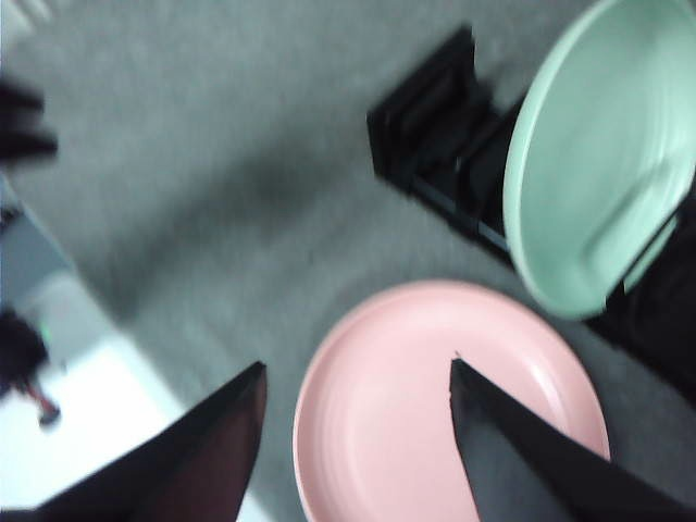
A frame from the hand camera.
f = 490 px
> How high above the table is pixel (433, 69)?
3.3 inches.
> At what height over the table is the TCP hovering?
9.8 inches.
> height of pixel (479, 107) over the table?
1.1 inches.
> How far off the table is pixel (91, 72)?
0.0 inches.
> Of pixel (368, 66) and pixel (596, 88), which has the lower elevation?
Pixel (368, 66).
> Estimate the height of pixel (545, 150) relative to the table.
5.0 inches.
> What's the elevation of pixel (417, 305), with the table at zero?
0.6 inches.
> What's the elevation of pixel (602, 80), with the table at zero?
5.0 inches.
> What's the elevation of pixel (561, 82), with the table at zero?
5.9 inches.
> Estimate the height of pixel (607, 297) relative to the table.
1.4 inches.
